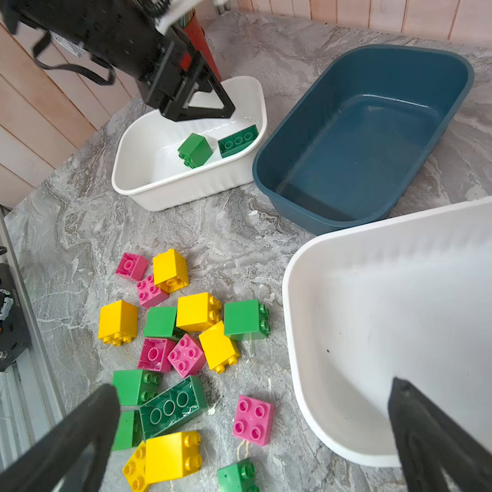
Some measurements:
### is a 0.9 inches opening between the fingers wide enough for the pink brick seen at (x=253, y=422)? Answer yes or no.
no

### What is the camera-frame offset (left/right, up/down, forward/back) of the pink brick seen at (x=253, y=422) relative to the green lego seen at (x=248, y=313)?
right by 0.2 inches, down by 3.3 inches and back by 1.4 inches

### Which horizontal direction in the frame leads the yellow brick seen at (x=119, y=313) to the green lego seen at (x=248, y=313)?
right

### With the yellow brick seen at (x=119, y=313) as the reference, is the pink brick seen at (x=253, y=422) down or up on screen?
down

